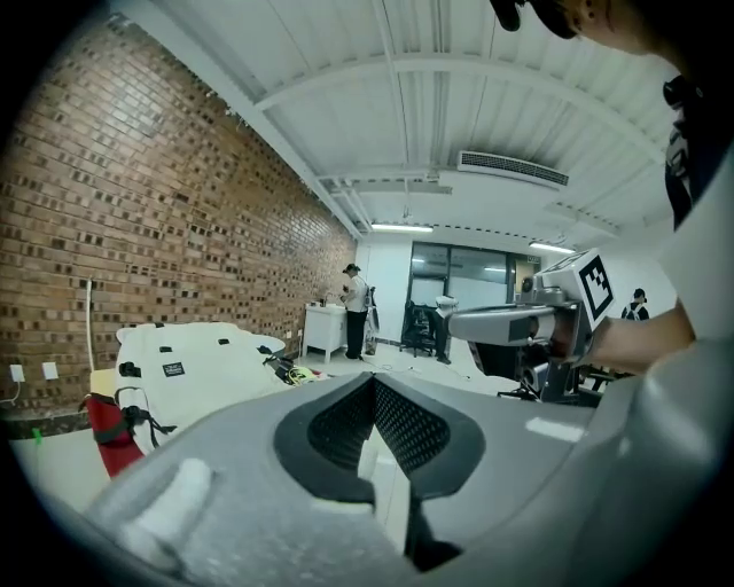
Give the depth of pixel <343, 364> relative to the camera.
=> 96.8 in.
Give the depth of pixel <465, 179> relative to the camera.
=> 68.2 in.
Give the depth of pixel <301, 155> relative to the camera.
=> 78.4 in.
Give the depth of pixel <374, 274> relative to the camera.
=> 165.2 in.
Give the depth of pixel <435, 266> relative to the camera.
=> 160.4 in.
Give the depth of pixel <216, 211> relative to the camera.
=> 41.8 in.
